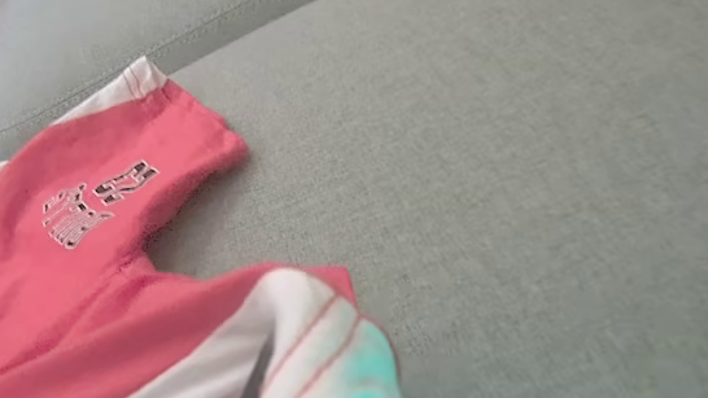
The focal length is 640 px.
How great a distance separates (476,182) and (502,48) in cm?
8.9

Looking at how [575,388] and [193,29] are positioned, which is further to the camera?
[193,29]

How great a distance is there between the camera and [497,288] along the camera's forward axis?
0.730ft

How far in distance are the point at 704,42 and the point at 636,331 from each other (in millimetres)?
141

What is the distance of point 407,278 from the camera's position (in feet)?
0.776

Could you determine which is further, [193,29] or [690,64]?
[193,29]

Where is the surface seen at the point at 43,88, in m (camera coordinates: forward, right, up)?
(0.594, -0.289, 0.102)

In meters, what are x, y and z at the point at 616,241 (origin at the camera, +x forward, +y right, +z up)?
(0.222, 0.088, -0.015)

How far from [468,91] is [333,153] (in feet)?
0.217

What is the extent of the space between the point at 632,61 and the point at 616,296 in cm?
11.8

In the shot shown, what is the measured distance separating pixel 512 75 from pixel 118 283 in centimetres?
19.1

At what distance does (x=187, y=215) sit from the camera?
0.302m

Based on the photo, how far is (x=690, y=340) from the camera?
0.629ft

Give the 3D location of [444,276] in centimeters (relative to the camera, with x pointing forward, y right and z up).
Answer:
(23.2, 3.2, -2.8)

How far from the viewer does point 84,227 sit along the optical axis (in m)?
0.294

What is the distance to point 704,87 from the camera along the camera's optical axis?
260 millimetres

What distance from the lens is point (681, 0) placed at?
11.91 inches

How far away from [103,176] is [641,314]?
0.841 feet

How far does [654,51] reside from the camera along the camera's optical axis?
28.3 centimetres

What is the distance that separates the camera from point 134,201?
0.968ft

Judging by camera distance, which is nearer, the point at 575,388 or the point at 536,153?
the point at 575,388

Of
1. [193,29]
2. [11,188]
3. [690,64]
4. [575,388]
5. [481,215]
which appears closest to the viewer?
[575,388]

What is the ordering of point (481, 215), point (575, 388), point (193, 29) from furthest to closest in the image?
point (193, 29) > point (481, 215) > point (575, 388)
